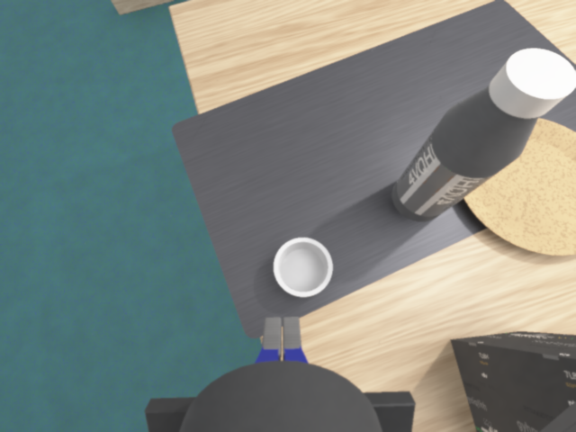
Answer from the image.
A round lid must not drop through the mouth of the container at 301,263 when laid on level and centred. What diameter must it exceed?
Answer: 4.1 cm
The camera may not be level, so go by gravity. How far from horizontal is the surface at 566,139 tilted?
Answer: 27°
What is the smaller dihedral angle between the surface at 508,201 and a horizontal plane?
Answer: 0°
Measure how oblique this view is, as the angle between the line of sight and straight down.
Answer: 20°
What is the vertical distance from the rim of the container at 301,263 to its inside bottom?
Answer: 1.9 cm
